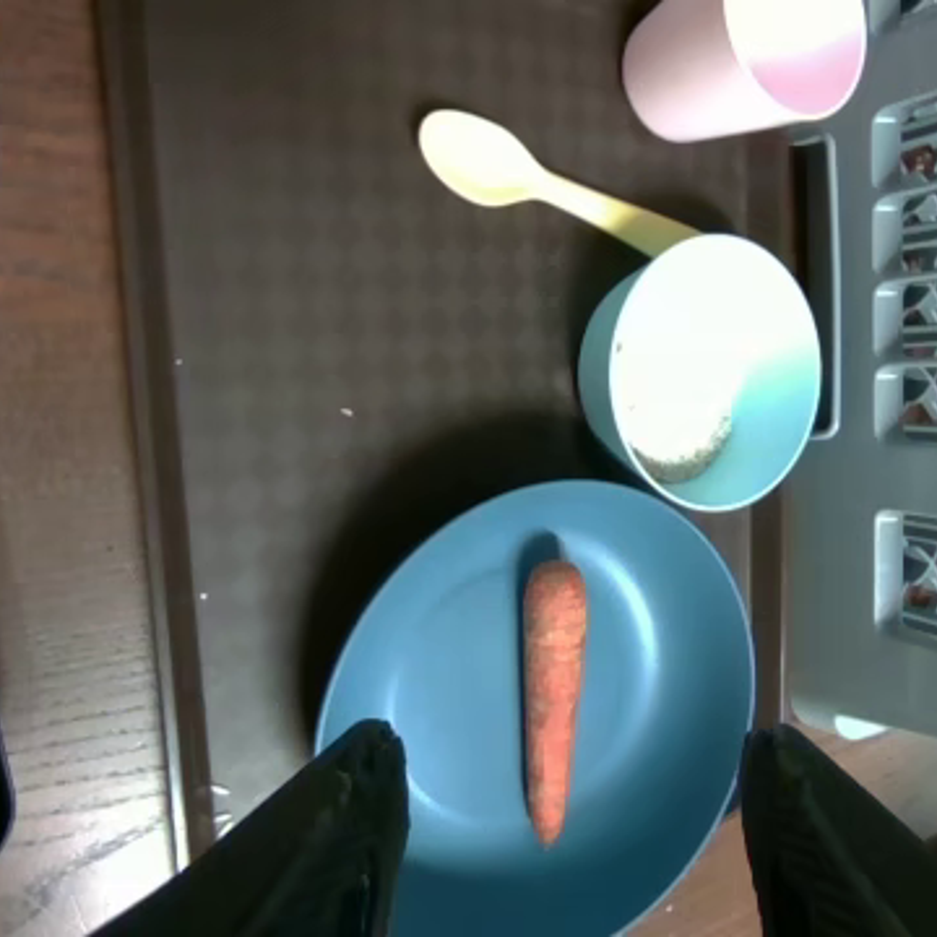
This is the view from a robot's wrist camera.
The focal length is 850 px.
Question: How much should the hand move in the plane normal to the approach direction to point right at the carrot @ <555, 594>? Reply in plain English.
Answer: Go 0.6 cm to the left and 13.3 cm down.

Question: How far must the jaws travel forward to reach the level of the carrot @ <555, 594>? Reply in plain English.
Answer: About 22.8 cm along the axis.

